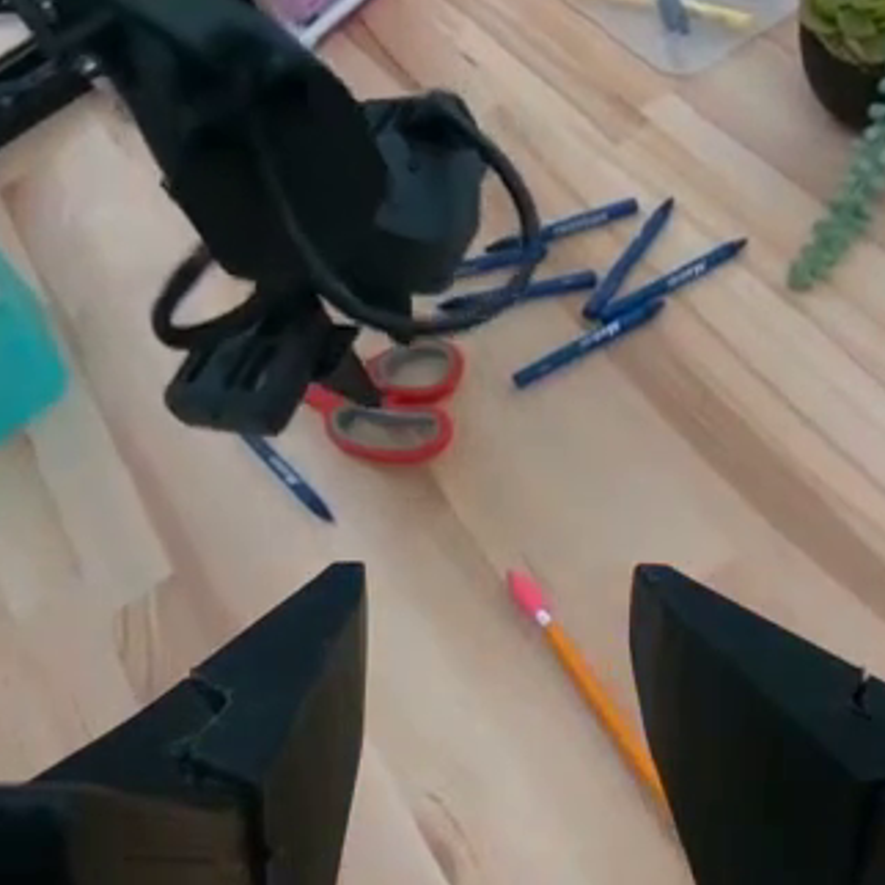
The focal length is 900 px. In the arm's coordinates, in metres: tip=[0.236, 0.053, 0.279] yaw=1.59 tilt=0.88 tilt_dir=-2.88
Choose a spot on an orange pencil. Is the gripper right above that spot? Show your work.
Orange pencil: pixel (526, 592)
Going straight down, the gripper lands at: (656, 820)
Error right in the picture ≈ -0.048 m
Error up in the picture ≈ 0.099 m
Picture right, in the arm's axes = (cos(yaw), sin(yaw)) = (cos(1.59), sin(1.59)) = (-0.019, 1.000)
Picture up, in the arm's axes = (-sin(yaw), cos(yaw)) = (-1.000, -0.019)
Move = error right · picture right + error up · picture up = -0.048 · (-0.019, 1.000) + 0.099 · (-1.000, -0.019) = (-0.098, -0.050) m
Goal = tip + move = (0.236, 0.053) + (-0.098, -0.050) = (0.138, 0.003) m
Length of the move = √((-0.098)² + (-0.050)²) = 0.110 m
Lined up (within 0.02 m)? 0.110 ≥ 0.02, so no
